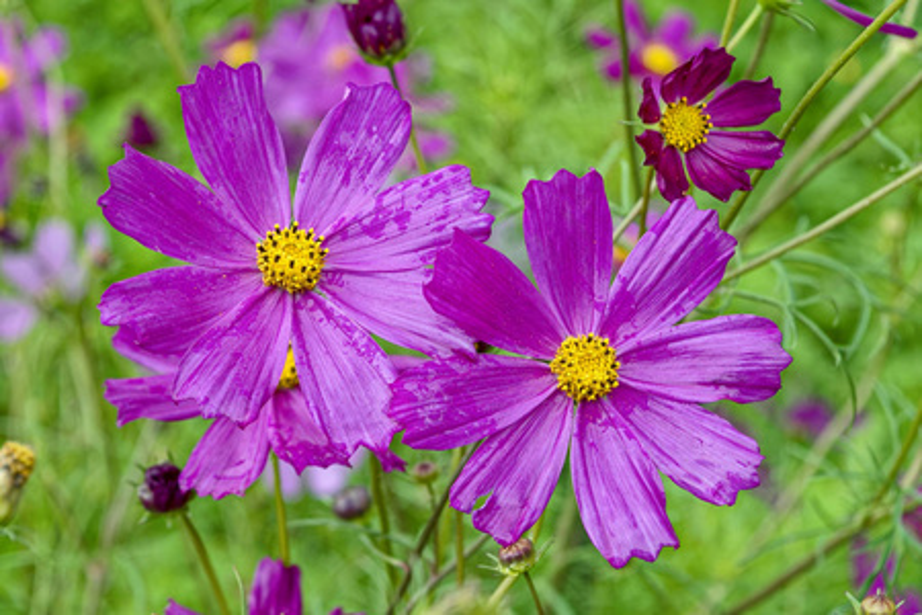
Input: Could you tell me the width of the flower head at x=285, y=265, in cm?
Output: 7.2 centimeters
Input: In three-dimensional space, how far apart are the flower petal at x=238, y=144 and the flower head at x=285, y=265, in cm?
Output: 2.3 centimeters
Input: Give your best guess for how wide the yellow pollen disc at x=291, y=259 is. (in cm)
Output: 1.2 centimeters
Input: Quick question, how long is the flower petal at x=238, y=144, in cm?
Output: 3.1 centimeters
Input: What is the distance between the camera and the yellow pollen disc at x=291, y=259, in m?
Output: 0.276 meters
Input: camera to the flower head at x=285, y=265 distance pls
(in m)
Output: 0.276 meters
